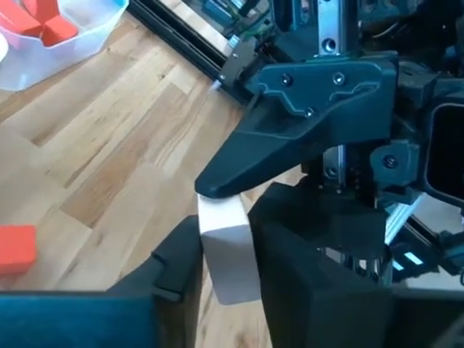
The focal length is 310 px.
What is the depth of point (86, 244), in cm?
29.7
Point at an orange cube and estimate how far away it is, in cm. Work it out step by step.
Pixel: (13, 238)
Edges: (12, 225), (12, 275)
Apparent span = 275 - 225 = 50 px
Real span: about 3.9 cm
Distance = focal length * real span / apparent span = 310 * 3.9 / 50 = 24.2 cm
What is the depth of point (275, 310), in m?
0.082
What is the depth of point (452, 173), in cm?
13.0
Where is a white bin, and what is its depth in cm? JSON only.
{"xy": [35, 62], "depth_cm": 32.4}
